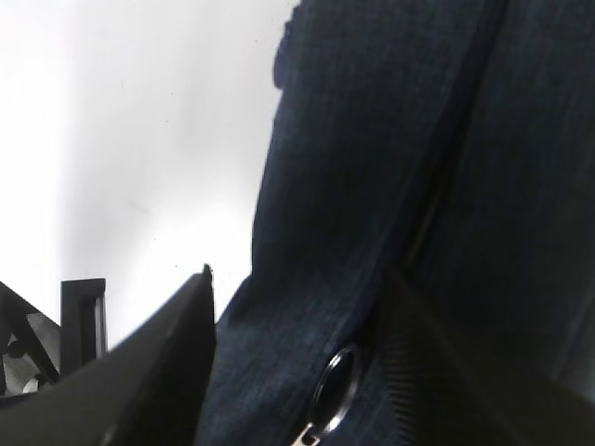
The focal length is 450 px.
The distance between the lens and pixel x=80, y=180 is 47.9 centimeters.
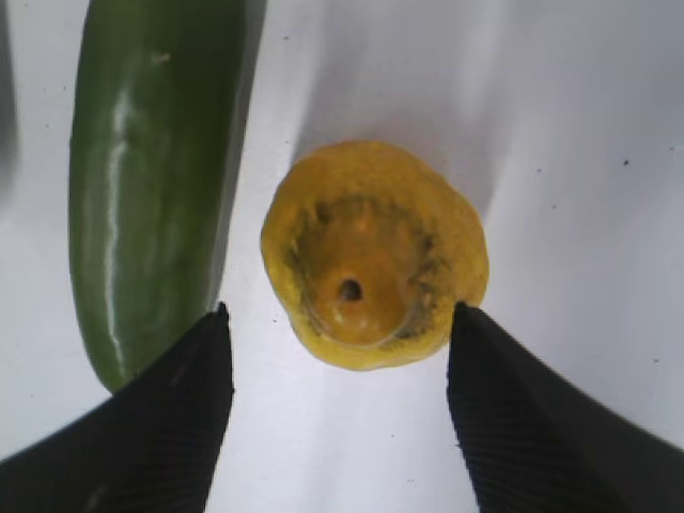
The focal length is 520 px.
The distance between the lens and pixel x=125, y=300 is 17.0 centimeters.
